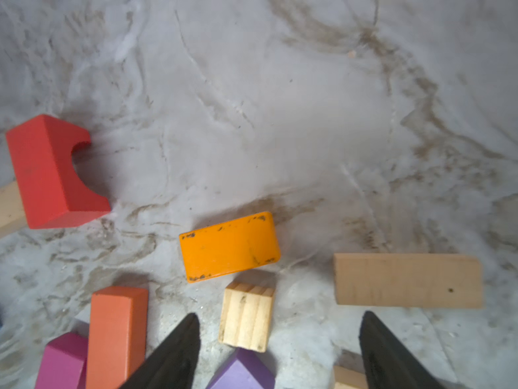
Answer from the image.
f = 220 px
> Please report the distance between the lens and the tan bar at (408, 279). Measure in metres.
0.121 metres
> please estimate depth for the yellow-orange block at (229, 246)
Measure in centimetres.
13.4 centimetres
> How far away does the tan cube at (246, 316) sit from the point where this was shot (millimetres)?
130 millimetres
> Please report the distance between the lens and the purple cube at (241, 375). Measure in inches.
5.0 inches
